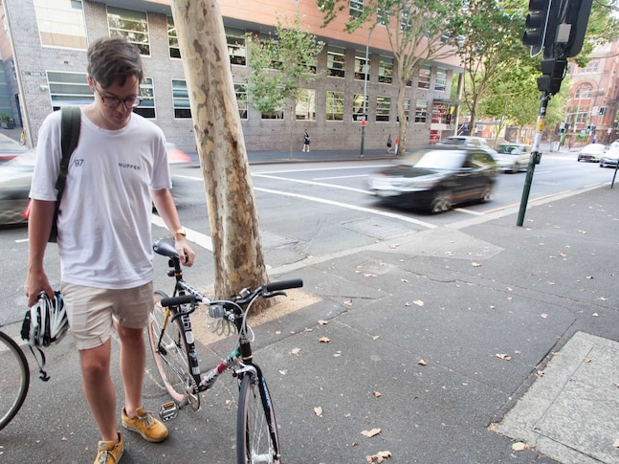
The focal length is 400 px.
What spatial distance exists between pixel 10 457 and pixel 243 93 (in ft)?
85.4

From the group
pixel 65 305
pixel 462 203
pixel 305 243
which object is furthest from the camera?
pixel 462 203

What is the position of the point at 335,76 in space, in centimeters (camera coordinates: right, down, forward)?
(198, -1250, 3198)

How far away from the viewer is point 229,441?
7.91 ft

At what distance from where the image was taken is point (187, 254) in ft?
7.58

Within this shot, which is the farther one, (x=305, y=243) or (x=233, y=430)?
(x=305, y=243)

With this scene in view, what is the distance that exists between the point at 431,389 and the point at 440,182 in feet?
24.6

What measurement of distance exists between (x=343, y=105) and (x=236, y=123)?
31400 mm

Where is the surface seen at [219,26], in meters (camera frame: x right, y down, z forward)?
(-0.77, -1.74, 3.30)

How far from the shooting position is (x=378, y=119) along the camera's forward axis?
36.8m

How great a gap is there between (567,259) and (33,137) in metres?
22.6

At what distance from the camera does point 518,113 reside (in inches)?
1797

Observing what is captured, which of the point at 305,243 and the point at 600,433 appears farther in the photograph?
the point at 305,243

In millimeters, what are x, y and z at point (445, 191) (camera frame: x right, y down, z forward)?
(3287, -984, 9988)

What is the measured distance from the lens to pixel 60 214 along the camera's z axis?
180 cm

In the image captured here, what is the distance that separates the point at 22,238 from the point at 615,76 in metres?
96.3

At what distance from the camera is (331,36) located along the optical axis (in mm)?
29165

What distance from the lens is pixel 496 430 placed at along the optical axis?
8.74ft

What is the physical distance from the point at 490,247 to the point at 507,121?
54.3m

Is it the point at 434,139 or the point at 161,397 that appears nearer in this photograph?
the point at 161,397

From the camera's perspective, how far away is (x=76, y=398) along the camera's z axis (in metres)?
2.66

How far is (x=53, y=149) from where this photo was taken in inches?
65.6

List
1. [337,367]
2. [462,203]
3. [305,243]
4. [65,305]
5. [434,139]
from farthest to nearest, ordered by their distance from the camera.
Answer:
[434,139] > [462,203] > [305,243] > [337,367] > [65,305]
